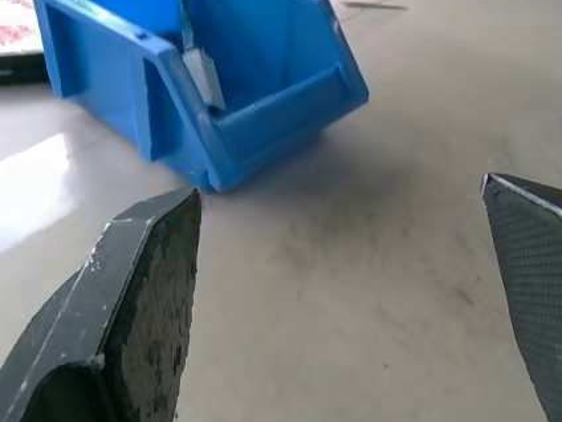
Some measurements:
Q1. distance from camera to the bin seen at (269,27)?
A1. 28.5 cm.

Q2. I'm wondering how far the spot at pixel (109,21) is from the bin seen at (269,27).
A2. 8.9 cm.

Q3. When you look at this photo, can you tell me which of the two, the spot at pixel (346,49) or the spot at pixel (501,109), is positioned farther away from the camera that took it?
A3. The spot at pixel (501,109).

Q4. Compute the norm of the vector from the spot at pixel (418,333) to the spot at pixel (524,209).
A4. 13.3 cm.

